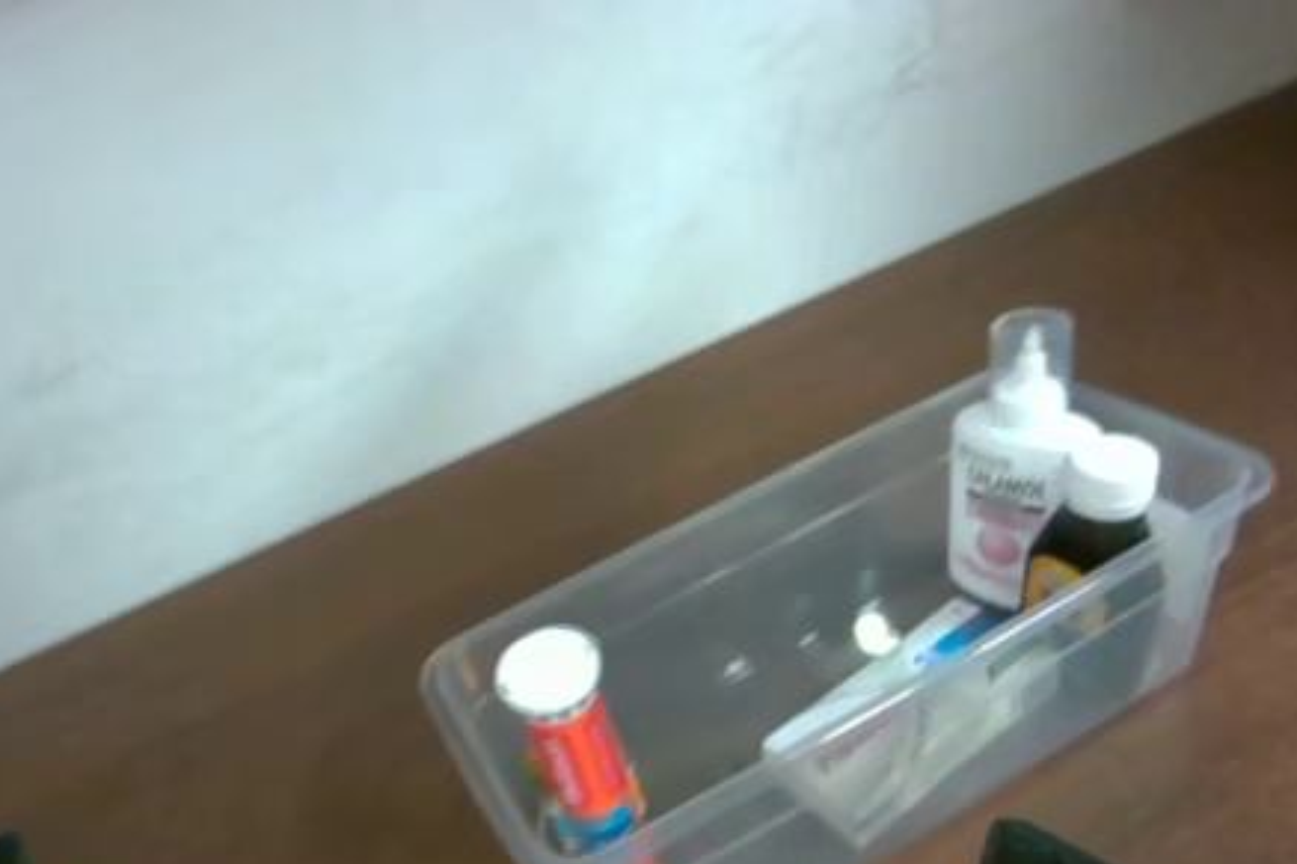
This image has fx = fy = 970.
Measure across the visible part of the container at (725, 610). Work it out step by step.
Actual size ≈ 15.6 cm
Edge pixels: (788, 469), (964, 809)
Apparent size = √((964 - 788)² + (809 - 469)²) = 383 px
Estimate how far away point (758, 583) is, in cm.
44.5
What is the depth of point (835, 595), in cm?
46.6
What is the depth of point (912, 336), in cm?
69.3
